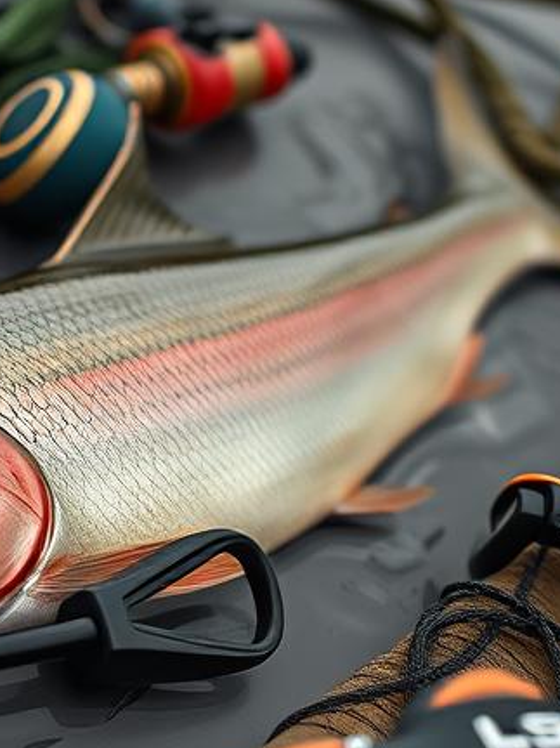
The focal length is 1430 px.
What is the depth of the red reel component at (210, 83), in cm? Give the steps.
Opposite edges: (111, 73), (307, 64)
Physical span ≈ 7.2 cm
Span in pixels = sqrt((307 - 111)^2 + (73 - 64)^2) = 196 px
Depth = focal length * physical span / span in pixels = 1430 * 7.2 / 196 = 52.5 cm
